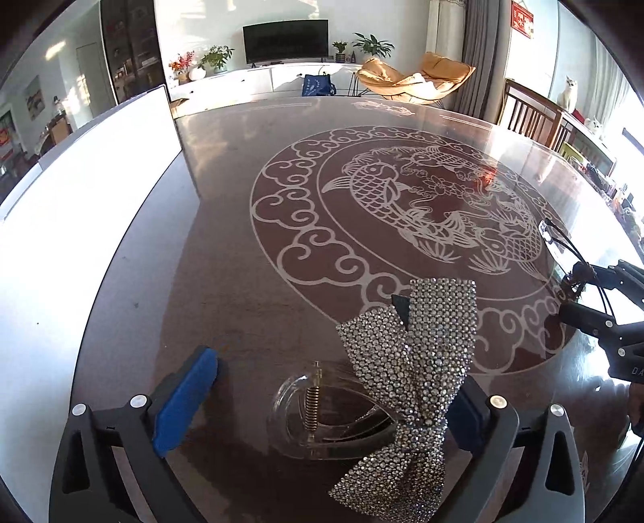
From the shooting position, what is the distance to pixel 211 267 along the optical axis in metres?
0.148

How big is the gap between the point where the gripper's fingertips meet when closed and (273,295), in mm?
35

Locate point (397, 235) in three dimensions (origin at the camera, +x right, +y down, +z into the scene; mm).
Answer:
(56, -30, 162)

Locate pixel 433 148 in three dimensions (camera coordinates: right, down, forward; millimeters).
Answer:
(148, -165, 257)

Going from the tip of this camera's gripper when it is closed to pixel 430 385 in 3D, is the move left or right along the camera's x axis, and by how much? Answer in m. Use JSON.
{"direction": "right", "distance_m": 0.034}

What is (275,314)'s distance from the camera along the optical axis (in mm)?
129

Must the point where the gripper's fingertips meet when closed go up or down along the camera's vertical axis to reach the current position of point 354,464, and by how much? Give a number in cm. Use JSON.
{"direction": "down", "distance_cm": 4.6}

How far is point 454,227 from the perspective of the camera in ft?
0.554

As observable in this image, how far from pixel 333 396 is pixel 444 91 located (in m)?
2.109

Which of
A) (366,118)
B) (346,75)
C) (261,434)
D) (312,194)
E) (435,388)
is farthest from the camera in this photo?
(346,75)

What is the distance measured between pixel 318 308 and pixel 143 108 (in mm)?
267

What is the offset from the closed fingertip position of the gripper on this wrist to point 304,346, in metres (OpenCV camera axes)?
(-0.005, -0.002, -0.012)

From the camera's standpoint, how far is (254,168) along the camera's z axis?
0.219 metres

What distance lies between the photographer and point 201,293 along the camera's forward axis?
137mm

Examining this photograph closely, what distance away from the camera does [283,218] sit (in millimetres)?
173

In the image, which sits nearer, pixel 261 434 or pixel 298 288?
pixel 261 434

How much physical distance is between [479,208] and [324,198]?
0.474ft

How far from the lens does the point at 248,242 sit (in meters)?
0.160

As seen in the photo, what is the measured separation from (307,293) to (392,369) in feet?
0.253

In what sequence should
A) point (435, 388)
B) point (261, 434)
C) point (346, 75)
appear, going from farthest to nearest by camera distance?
point (346, 75), point (261, 434), point (435, 388)

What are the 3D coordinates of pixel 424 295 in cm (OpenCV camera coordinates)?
(3.3, 0.5, 7.0)

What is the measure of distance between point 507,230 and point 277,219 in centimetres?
20.0

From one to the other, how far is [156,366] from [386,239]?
0.161m

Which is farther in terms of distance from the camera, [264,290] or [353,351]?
[264,290]

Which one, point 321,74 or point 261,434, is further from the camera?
point 321,74

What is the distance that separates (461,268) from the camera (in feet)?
0.478

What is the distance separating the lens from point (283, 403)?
100 mm
